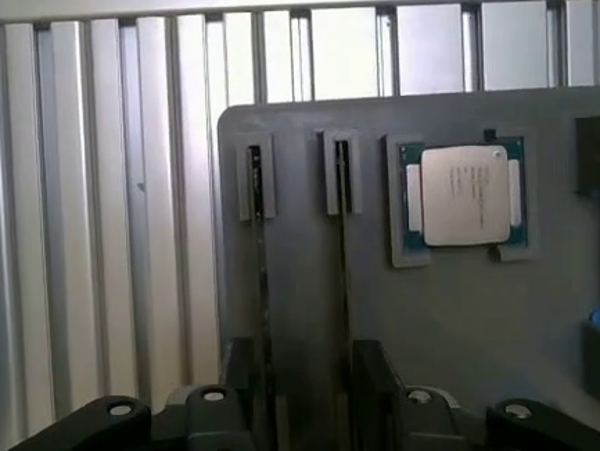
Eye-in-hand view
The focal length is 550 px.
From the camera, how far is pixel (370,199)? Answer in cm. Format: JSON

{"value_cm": 25}

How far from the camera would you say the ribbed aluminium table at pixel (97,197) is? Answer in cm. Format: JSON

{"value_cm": 25}

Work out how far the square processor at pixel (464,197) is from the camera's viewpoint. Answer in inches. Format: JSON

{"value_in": 9}

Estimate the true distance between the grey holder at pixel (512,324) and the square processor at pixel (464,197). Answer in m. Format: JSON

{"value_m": 0.07}

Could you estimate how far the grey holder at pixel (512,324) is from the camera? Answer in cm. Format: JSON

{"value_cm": 26}

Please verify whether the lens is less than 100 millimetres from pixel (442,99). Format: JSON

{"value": false}

